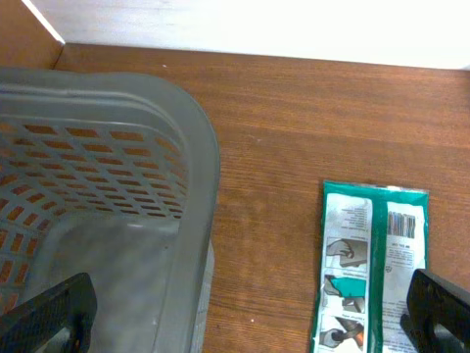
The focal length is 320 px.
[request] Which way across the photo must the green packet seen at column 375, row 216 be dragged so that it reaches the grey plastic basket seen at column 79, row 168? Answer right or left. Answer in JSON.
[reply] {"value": "left"}
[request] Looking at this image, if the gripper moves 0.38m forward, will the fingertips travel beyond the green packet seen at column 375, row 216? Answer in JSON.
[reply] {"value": true}
